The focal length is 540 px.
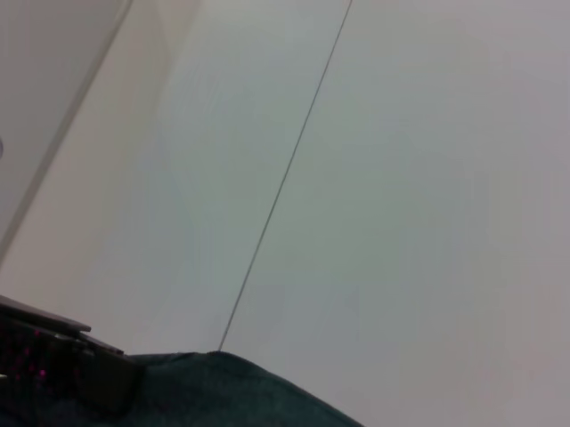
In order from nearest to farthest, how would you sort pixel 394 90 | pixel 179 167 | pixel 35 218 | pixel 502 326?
pixel 502 326, pixel 394 90, pixel 179 167, pixel 35 218

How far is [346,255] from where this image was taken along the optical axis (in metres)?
0.51

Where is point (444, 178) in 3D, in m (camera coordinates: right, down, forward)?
(0.135, -0.033, 0.475)

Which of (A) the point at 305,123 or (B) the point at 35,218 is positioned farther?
(B) the point at 35,218

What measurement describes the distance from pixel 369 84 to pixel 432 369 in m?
0.30

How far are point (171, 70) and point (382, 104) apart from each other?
420 mm

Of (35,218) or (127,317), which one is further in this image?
(35,218)

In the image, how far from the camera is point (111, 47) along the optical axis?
1.01m

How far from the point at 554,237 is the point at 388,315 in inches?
5.66

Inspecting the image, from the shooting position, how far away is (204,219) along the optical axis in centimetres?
66.1

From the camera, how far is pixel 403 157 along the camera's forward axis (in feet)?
1.68

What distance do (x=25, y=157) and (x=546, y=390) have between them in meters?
0.92

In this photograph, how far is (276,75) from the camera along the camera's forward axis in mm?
678

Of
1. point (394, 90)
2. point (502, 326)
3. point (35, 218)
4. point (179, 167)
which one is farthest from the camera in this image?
point (35, 218)

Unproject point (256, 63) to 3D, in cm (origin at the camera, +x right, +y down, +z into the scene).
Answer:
(-4.6, -20.1, 71.5)

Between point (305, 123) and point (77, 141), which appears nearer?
point (305, 123)

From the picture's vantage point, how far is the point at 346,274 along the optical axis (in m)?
0.50

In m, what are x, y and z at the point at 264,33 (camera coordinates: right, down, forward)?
(-0.036, -0.245, 0.729)

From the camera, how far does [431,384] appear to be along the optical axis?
0.42m

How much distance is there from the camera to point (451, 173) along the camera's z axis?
473 millimetres

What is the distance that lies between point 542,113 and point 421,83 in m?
0.13

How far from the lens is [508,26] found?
491mm

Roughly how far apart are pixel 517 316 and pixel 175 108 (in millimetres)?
572
